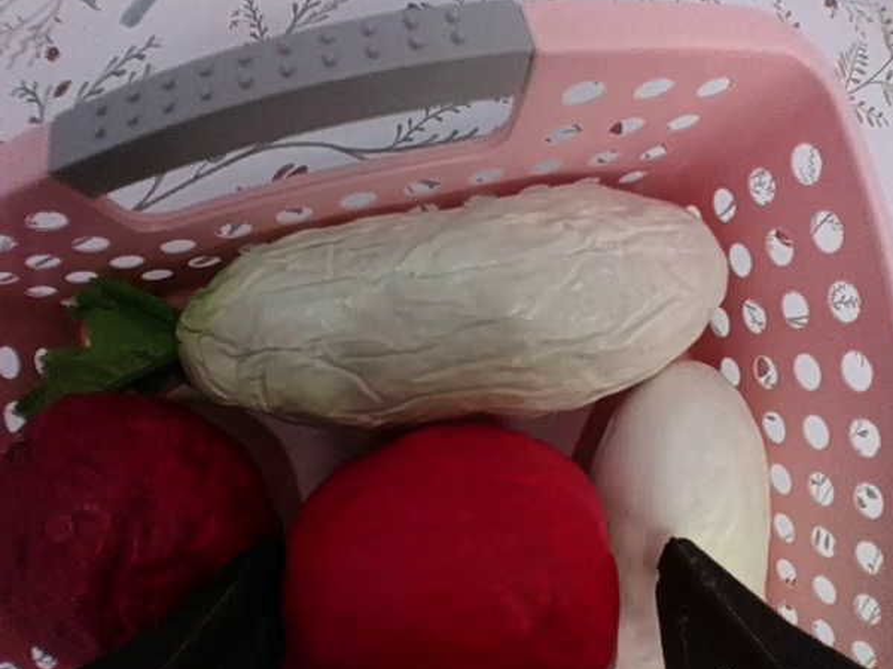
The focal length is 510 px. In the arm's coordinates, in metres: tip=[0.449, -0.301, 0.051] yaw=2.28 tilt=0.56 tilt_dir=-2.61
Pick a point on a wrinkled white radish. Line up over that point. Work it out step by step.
Wrinkled white radish: at (448, 321)
Spot straight below the gripper: (473, 569)
Gap right in the picture ≈ -0.005 m
Gap up in the picture ≈ 0.050 m
Picture right, in the arm's axes = (cos(yaw), sin(yaw)) = (cos(2.28), sin(2.28)) = (-0.651, 0.759)
Picture up, in the arm's axes = (-sin(yaw), cos(yaw)) = (-0.759, -0.651)
Move = gap right * picture right + gap up * picture up = -0.005 * (-0.651, 0.759) + 0.050 * (-0.759, -0.651) = (-0.035, -0.036) m
Target = tip + move = (0.449, -0.301) + (-0.035, -0.036) = (0.414, -0.337) m
Distance to move = sqrt((-0.035)^2 + (-0.036)^2) = 0.050 m
Already lined up (within 0.02 m)? 0.050 >= 0.02, so no
